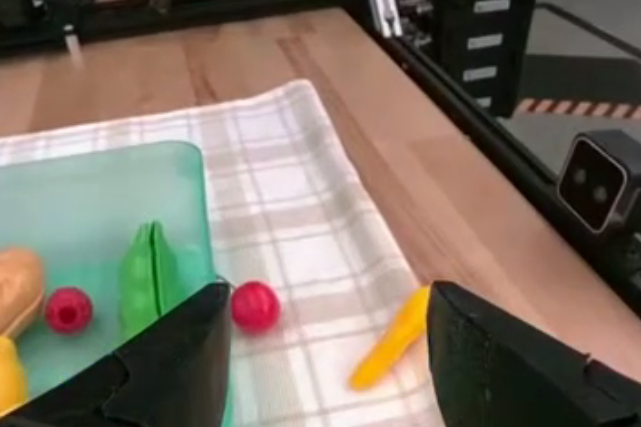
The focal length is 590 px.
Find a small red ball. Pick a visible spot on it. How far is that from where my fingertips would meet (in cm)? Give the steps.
Where the fingertips would meet: at (333, 314), depth ≈ 11.0 cm
Small red ball: at (256, 307), depth ≈ 28.9 cm
Ahead = object depth − fingertip depth = 28.9 − 11.0 = 17.9 cm
Right of the fingertips ≈ -2.1 cm
Down from the fingertips ≈ 2.8 cm
Distance = √(ahead² + right² + down²) = √(17.9² + (-2.1)² + 2.8²) = 18.2 cm
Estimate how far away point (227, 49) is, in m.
0.59
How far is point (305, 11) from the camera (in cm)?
66.7
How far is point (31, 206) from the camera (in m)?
0.32
